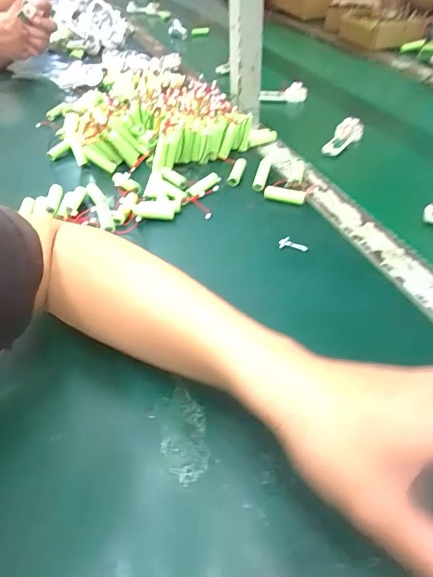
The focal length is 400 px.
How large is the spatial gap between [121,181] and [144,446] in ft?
1.221

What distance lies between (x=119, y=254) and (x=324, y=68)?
0.998 meters

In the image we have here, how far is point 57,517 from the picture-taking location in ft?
0.868

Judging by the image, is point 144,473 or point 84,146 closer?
point 144,473

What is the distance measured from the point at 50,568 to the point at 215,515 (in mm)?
103

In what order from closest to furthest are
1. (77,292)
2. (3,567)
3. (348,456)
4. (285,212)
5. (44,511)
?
(348,456), (3,567), (44,511), (77,292), (285,212)

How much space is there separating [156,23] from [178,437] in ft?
5.179

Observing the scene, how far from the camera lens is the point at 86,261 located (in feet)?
1.005

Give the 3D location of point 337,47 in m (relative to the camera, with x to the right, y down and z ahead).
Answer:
(0.333, -0.664, 1.112)

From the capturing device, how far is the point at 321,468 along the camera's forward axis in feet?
0.663

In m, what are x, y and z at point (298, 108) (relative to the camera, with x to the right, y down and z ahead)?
(0.166, -0.365, 0.819)

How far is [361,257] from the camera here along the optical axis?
1.403 feet

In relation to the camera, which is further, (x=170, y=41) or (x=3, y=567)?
(x=170, y=41)

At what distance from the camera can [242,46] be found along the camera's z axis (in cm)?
59.1

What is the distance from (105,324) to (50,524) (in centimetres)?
13.7

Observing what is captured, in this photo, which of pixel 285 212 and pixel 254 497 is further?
pixel 285 212

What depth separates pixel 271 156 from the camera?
573mm

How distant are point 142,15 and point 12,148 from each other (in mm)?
919

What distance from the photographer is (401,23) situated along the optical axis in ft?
3.520

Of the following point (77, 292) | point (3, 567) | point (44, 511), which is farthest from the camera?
point (77, 292)

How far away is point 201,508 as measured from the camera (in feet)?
0.854

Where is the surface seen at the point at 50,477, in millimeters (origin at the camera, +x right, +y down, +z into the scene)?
(-116, 132, 282)

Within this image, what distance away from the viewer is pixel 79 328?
1.119ft
